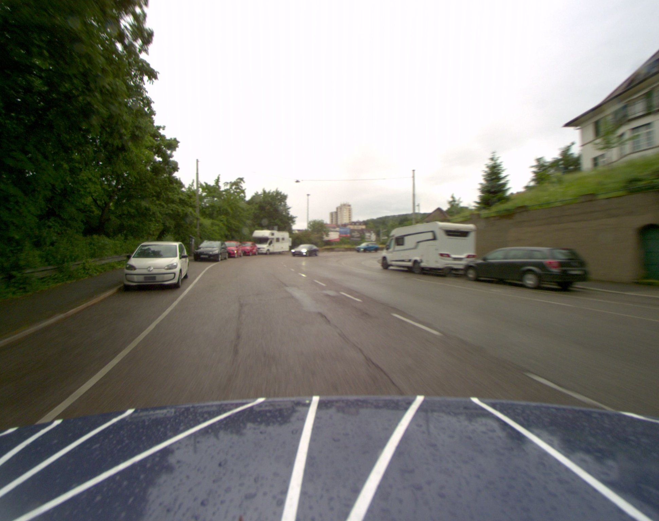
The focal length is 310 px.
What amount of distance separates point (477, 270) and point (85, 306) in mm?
13517

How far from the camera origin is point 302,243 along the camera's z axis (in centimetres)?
5069

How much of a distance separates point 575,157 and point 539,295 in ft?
104

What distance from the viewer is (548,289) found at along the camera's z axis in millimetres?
11522

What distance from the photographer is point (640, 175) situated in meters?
13.1

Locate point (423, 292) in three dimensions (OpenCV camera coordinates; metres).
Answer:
(3.04, 1.01, 10.27)

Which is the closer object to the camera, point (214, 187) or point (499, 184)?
point (499, 184)

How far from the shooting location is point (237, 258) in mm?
26551

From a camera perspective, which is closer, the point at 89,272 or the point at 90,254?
the point at 89,272

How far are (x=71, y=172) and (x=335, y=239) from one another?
180ft

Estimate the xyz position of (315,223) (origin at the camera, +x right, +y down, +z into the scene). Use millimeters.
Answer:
(-2908, -7613, 62037)

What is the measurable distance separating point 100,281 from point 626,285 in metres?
19.3

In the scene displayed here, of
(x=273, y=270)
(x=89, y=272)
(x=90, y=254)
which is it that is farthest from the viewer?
(x=273, y=270)

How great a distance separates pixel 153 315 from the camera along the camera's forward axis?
22.9ft

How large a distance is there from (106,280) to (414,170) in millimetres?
34320

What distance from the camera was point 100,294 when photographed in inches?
348

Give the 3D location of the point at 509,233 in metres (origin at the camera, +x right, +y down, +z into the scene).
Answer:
(9.85, -1.53, 17.39)

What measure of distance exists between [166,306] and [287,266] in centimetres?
1280

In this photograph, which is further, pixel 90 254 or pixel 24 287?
pixel 90 254

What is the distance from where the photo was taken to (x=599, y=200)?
44.9 ft

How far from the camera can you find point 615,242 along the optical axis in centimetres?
1302

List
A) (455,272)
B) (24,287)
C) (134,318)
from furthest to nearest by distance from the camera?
1. (455,272)
2. (24,287)
3. (134,318)

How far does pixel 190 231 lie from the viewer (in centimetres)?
2795
